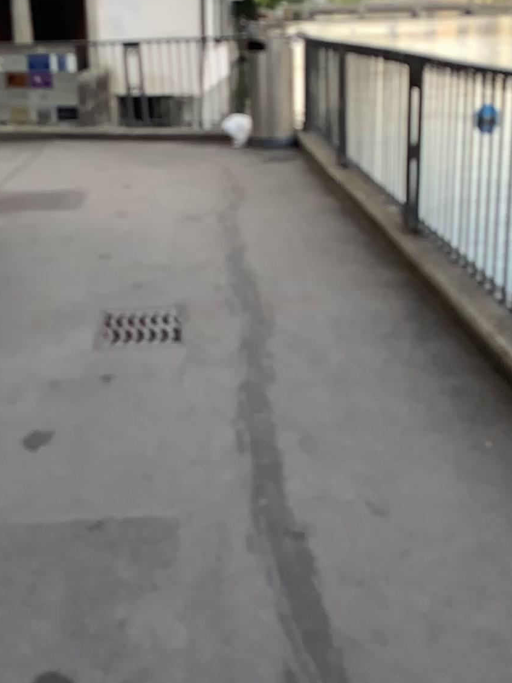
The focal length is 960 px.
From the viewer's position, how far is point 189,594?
7.91 ft

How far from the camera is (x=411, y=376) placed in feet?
12.2

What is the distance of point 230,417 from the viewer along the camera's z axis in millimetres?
3405

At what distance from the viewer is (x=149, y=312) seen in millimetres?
4613

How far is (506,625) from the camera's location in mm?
2261

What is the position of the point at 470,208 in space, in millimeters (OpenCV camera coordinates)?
(969, -599, 4310)

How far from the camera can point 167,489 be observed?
115 inches

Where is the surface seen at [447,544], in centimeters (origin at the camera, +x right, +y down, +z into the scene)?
(51, 54, 259)

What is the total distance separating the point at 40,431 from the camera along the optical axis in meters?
3.34

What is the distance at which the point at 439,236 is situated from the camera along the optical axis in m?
4.88

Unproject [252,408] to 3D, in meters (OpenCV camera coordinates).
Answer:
(-0.01, 0.24, 3.47)

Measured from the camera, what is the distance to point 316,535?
2647 mm
